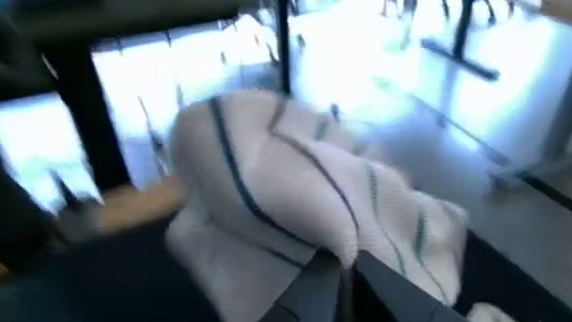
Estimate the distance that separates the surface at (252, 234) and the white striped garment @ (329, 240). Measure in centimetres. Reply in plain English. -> ~2.2 centimetres
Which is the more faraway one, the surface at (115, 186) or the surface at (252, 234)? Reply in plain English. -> The more distant is the surface at (115, 186).
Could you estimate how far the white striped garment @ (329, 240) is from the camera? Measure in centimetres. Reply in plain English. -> About 10.1 centimetres.
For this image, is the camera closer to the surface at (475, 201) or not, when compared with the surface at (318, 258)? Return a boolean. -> false
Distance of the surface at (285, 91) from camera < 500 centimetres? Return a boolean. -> true
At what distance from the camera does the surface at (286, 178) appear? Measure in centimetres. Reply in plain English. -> It's roughly 10.9 centimetres from the lens.
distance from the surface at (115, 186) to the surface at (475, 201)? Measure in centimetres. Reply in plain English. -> Somewhere around 145.4 centimetres.
